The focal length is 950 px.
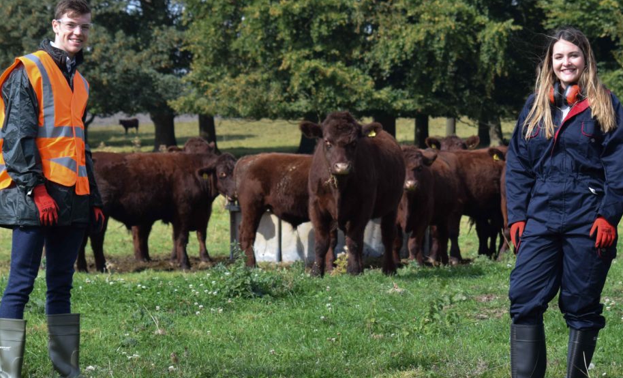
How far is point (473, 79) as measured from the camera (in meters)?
35.8

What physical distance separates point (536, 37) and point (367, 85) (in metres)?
7.13

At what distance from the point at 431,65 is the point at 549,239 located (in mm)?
29164

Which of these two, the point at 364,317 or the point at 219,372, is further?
the point at 364,317

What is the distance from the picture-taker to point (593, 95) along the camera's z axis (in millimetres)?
5875

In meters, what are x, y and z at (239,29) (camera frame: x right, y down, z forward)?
(-2.71, -6.02, 36.25)

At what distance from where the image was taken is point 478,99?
35.6 m

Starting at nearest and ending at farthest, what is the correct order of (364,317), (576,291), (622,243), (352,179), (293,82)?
(576,291) → (364,317) → (352,179) → (622,243) → (293,82)

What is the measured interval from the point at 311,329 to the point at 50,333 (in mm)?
2700

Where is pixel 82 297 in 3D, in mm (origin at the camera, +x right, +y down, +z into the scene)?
(-2333, 1105, 9875)

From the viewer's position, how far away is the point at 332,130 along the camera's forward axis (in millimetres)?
12248

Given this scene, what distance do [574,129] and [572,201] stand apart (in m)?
0.46

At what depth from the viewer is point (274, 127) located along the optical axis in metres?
58.1

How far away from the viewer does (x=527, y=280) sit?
5880 mm

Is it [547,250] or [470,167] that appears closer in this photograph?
[547,250]

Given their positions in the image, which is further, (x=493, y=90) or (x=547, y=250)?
(x=493, y=90)

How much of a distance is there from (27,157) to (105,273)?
8.94 meters

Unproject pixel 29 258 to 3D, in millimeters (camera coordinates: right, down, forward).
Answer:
(-1740, 428, 5993)

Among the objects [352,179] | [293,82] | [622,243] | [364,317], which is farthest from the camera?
[293,82]

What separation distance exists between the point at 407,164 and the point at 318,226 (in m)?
2.76

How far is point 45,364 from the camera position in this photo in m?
6.57

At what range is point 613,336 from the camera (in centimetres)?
789

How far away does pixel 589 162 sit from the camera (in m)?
5.84
